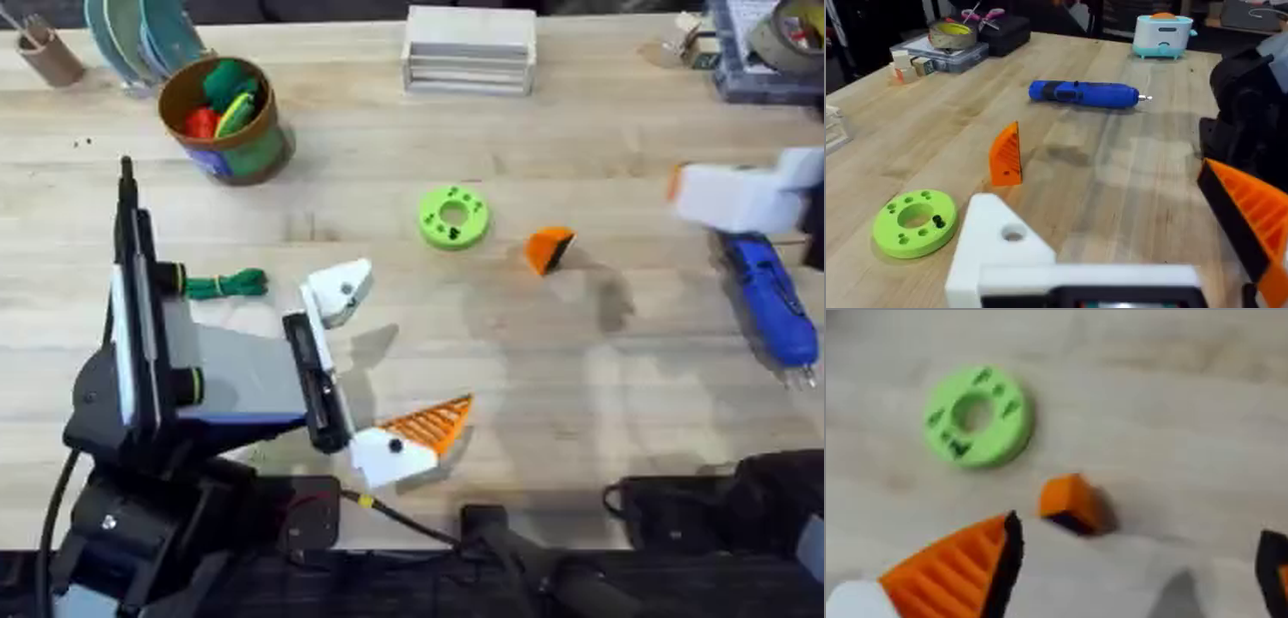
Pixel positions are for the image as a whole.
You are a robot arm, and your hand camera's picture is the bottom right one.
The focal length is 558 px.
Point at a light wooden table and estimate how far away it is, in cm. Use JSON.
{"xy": [1250, 379], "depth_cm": 42.6}
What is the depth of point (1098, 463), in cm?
43.4
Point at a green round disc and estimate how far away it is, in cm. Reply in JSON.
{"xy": [977, 416], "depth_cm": 46.1}
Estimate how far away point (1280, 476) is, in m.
0.403
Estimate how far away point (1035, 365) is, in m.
0.466
